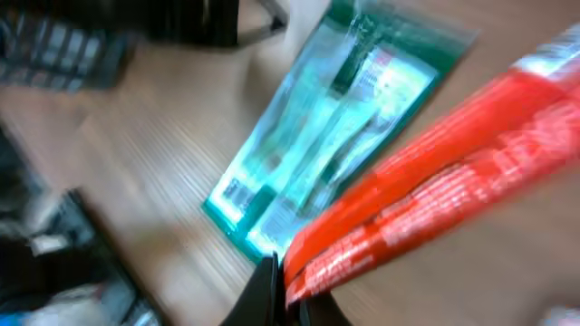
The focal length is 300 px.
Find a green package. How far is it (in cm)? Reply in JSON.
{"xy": [379, 55], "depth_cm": 27.7}
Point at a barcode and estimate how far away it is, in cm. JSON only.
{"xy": [238, 194], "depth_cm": 33.9}
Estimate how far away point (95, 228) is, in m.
0.46
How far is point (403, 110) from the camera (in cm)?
26.6
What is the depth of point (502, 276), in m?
0.24
